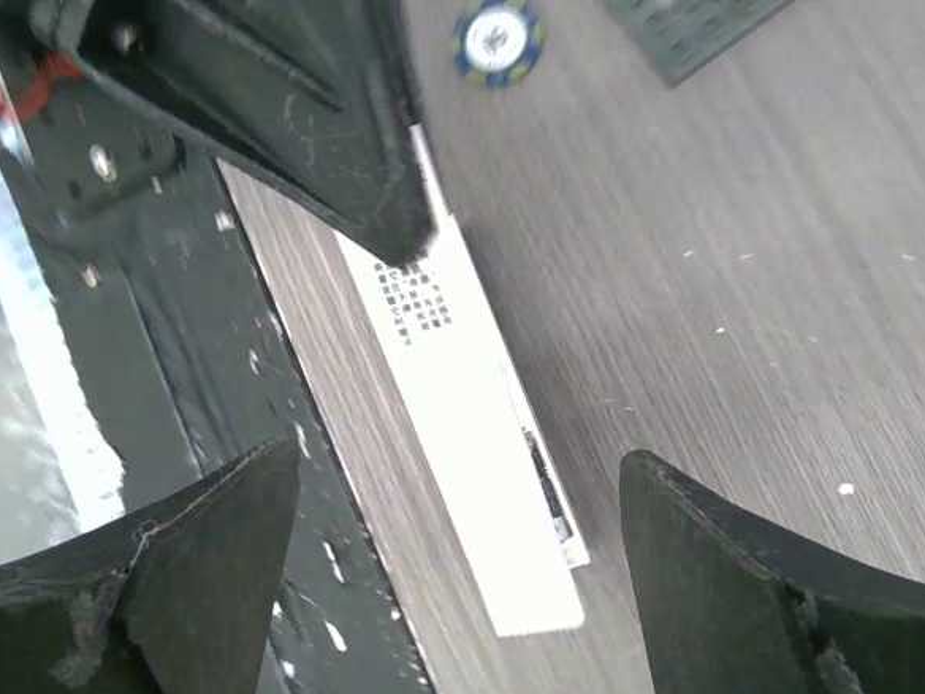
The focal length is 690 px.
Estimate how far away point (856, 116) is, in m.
0.28
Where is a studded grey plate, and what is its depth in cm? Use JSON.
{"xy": [673, 46], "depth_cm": 28.2}
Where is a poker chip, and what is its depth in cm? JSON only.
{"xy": [482, 43], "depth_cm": 30.2}
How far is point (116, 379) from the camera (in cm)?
32.3
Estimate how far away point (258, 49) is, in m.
0.14
